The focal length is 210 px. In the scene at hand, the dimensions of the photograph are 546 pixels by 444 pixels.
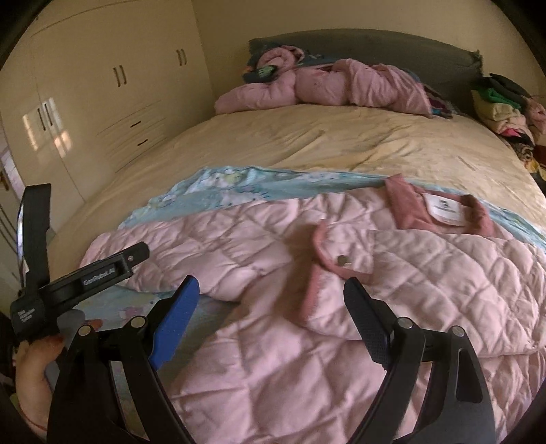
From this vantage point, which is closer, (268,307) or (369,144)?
(268,307)

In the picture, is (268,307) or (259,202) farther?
(259,202)

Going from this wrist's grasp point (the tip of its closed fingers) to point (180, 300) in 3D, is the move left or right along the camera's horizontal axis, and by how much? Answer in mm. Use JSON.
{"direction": "left", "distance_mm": 45}

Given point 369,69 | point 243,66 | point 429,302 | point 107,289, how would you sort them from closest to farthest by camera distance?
point 429,302 < point 107,289 < point 369,69 < point 243,66

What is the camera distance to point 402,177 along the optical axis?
323 millimetres

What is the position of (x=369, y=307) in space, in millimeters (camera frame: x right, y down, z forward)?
(43, 37, 81)

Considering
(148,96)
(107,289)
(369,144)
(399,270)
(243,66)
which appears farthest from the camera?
(243,66)

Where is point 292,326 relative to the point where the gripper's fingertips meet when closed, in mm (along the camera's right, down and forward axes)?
(21, 68, 67)

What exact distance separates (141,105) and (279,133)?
1683 mm

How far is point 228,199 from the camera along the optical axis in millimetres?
439

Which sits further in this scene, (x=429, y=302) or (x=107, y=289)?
(x=107, y=289)

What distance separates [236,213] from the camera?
34.2 centimetres

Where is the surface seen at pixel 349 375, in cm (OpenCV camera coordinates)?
(7.2, 14.0, 14.7)

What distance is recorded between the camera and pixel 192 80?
1.912 meters

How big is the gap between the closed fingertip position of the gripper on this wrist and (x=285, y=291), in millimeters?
107

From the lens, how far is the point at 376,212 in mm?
293

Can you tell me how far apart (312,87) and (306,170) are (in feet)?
2.881

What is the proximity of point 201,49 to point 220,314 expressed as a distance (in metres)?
2.863

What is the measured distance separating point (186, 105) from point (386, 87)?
6.764ft

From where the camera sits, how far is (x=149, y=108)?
1.588 metres

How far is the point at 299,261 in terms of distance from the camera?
0.841 ft

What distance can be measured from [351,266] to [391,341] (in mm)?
169

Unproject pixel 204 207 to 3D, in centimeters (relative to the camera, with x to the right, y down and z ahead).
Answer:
(-14.6, -3.6, 44.1)

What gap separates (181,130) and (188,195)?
2.001 metres

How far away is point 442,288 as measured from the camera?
16.5cm

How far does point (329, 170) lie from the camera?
1.444 ft

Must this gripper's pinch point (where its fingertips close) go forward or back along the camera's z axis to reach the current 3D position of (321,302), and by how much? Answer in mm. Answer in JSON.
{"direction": "forward", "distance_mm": 65}
